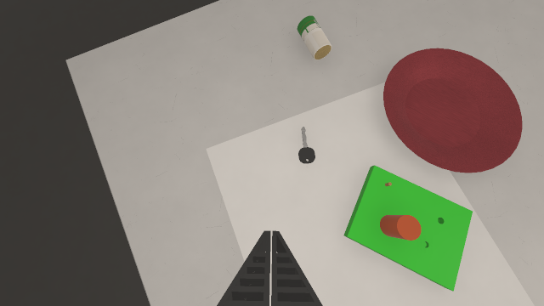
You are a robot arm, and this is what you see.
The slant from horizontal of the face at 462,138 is 1°.
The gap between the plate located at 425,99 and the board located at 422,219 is 3.4 centimetres.
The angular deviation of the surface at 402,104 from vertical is 70°.
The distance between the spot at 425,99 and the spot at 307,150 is 20.9 centimetres.
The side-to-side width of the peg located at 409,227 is 2.7 centimetres.
